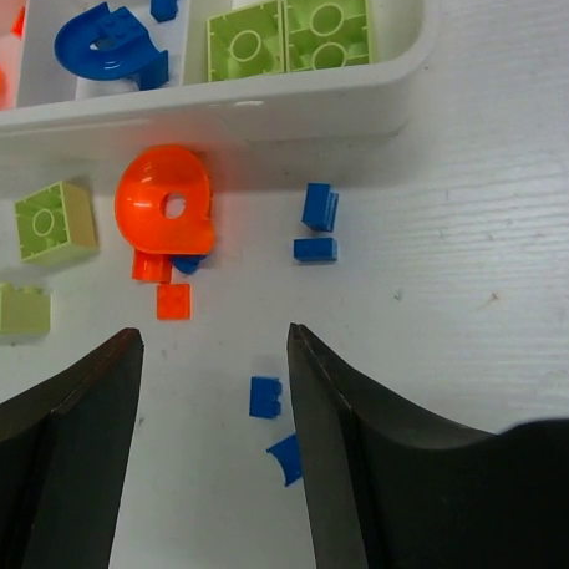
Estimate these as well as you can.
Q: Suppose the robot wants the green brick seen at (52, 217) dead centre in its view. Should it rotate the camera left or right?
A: left
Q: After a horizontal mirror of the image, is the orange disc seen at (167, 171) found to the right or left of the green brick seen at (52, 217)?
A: left
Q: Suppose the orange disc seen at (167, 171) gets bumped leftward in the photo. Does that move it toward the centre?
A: no
